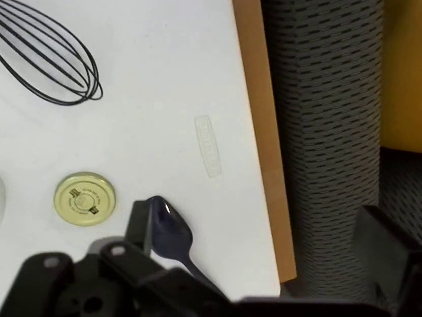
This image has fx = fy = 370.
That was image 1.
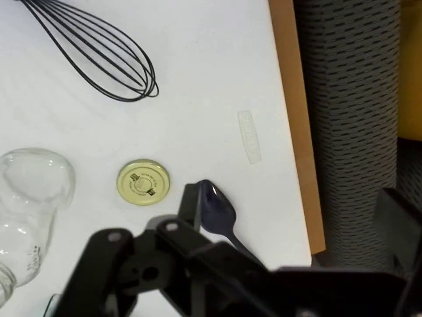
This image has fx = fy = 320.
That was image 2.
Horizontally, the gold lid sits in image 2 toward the left.
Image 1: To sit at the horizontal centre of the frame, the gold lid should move right.
